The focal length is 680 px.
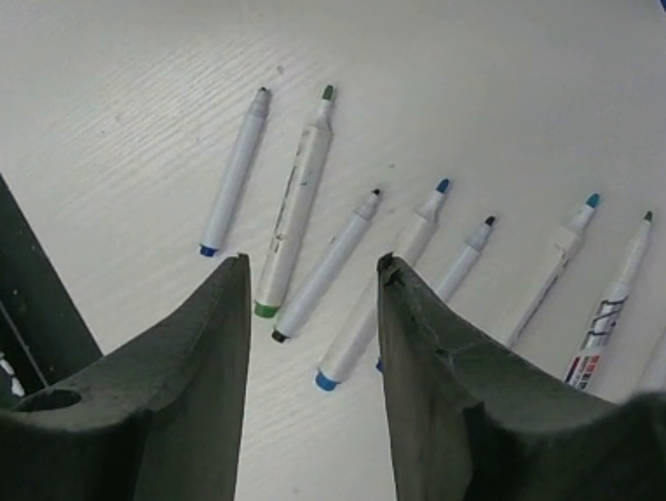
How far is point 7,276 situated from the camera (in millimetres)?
358

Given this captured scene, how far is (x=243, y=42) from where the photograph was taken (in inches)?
12.48

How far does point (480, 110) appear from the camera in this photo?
306 millimetres

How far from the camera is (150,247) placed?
33.4 cm

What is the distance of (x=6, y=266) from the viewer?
1.174 feet

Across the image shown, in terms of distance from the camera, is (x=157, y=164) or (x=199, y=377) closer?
(x=199, y=377)

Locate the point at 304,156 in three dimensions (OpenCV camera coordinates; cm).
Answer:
(-1.3, -4.4, 31.1)

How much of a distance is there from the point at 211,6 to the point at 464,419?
11.51 inches

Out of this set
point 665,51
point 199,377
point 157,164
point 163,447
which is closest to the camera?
point 163,447

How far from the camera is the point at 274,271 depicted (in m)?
0.32

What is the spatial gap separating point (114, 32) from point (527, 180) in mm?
211

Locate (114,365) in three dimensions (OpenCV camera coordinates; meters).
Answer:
(-0.028, 0.015, 0.088)

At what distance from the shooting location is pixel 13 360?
354 mm

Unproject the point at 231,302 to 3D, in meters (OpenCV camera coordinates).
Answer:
(-0.018, 0.009, 0.119)

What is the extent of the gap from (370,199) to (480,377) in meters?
0.23

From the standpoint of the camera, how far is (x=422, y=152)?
31.1 centimetres

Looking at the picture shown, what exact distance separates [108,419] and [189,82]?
28.0cm

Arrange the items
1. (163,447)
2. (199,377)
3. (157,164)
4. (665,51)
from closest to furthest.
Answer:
(163,447), (199,377), (665,51), (157,164)

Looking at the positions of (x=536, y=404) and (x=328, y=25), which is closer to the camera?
(x=536, y=404)

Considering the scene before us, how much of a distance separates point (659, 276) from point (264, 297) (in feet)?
0.58

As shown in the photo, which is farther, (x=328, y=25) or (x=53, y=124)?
(x=53, y=124)

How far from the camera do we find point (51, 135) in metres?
0.34

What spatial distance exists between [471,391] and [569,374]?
25.0cm
